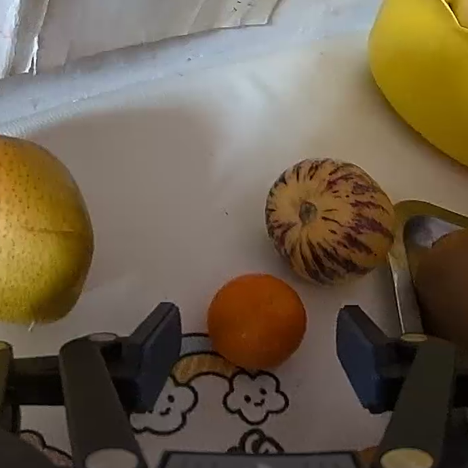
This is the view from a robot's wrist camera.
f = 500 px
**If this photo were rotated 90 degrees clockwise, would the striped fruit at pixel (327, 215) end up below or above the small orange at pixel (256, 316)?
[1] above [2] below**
2

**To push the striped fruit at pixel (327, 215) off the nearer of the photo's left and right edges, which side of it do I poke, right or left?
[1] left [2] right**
1

